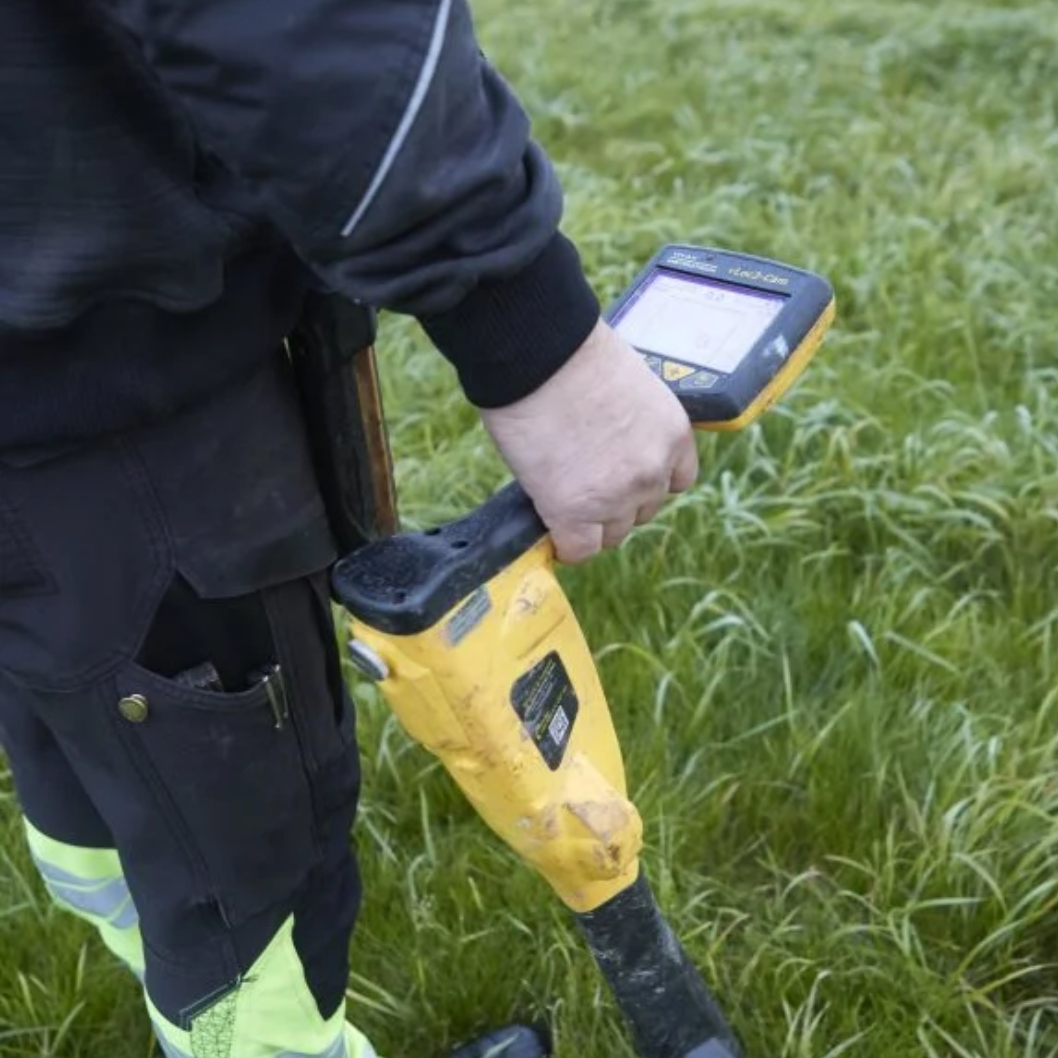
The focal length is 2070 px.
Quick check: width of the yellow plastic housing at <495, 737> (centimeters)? 12.2 centimeters.
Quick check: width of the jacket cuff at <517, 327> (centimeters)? 10.4 centimeters.
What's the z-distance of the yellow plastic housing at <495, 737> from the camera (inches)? 57.1 inches.
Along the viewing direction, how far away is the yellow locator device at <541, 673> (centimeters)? 148.8 centimeters.
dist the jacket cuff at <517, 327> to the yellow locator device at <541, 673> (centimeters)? 28.2 centimeters.
